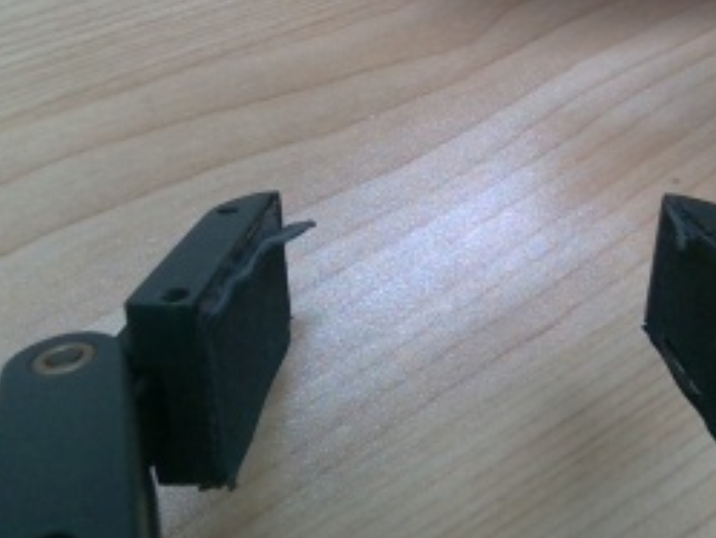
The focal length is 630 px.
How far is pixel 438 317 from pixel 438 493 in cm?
3.1

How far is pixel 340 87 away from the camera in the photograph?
0.138 m

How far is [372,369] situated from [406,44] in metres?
0.078

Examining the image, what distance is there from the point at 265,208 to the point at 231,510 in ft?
0.160

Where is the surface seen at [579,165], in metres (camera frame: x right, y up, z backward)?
(0.050, 0.023, -0.135)

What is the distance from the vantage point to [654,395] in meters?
0.115

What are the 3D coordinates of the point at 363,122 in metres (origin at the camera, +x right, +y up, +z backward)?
(0.002, 0.032, -0.135)

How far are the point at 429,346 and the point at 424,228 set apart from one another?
0.025m

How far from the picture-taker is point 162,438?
73 millimetres

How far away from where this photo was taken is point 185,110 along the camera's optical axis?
0.434 feet

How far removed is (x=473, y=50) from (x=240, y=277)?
0.096 m

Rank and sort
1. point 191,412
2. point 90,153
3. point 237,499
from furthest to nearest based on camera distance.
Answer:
point 90,153, point 237,499, point 191,412

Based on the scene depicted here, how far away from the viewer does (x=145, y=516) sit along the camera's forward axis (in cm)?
5.3

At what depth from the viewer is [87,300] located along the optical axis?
11.5cm

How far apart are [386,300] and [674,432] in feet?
0.196

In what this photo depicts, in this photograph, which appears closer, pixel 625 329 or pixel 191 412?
pixel 191 412

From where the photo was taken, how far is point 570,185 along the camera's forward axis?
13.3cm

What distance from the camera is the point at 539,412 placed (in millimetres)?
112

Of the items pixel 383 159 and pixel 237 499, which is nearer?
pixel 237 499

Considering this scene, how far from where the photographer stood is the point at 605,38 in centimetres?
15.2

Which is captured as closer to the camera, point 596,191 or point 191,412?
point 191,412

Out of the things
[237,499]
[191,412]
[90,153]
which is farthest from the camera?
[90,153]

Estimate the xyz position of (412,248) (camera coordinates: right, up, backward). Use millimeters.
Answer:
(11, 4, -123)
